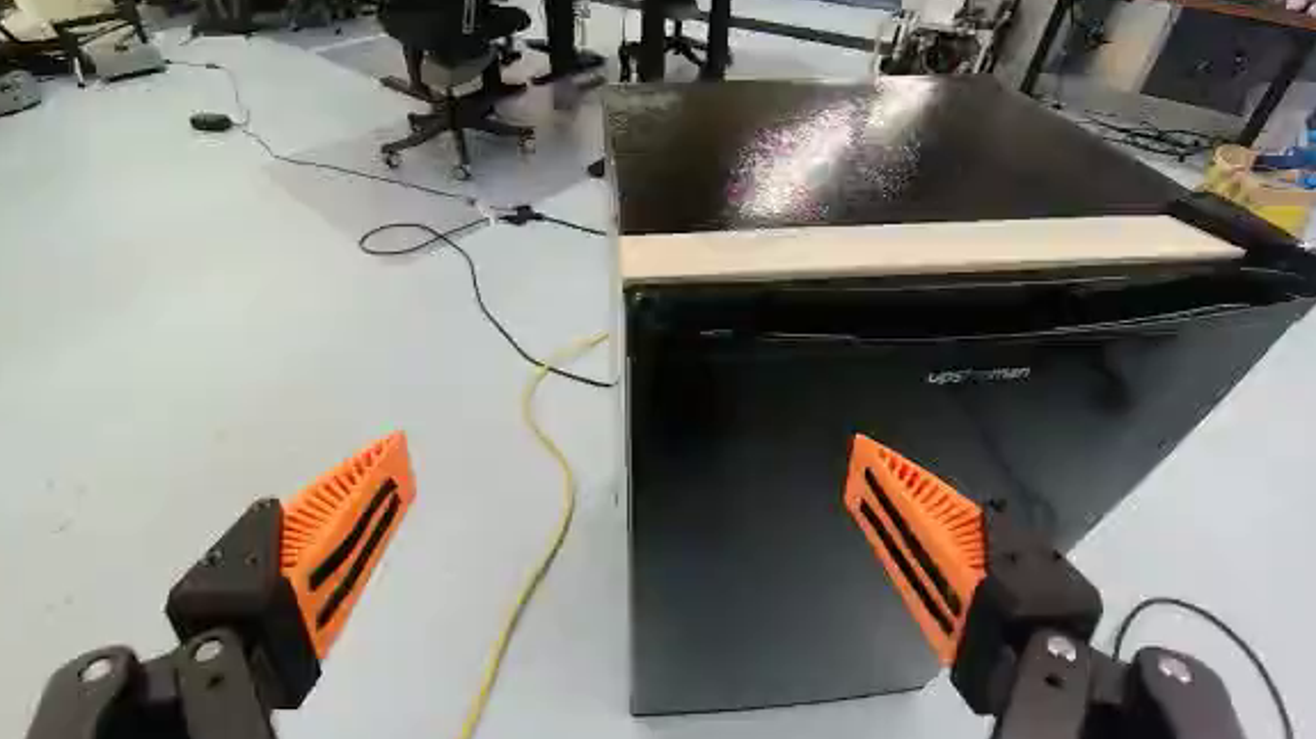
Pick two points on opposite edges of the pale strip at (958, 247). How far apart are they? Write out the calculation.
Actual size ~ 41.6 cm
Edge pixels: (618, 260), (1217, 238)
Size in pixels = sqrt((1217 - 618)**2 + (260 - 238)**2) = 599 px
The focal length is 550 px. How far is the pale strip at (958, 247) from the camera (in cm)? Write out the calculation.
Depth = focal length * actual size / size in pixels = 550 * 41.6 / 599 = 38.2 cm
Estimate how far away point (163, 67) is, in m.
3.514
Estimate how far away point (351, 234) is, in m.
1.867
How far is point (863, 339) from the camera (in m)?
0.332
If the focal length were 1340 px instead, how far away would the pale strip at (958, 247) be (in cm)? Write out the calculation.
Depth = focal length * actual size / size in pixels = 1340 * 41.6 / 599 = 93.1 cm
